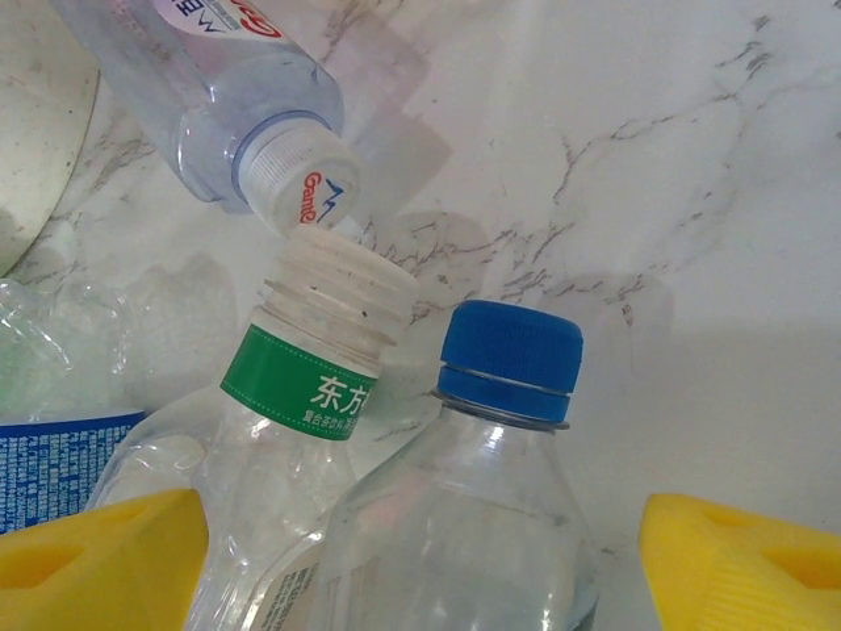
If the blue label at pixel <50, 460> and the plastic bottle at pixel <238, 108> swapped places, would the blue label at pixel <50, 460> end up farther right in the picture? Return JSON. Answer: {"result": "yes"}
If the image were flipped so that left becomes right, which side of the blue label at pixel <50, 460> would the plastic bottle at pixel <238, 108> be on, right or left? Return JSON. Answer: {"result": "left"}
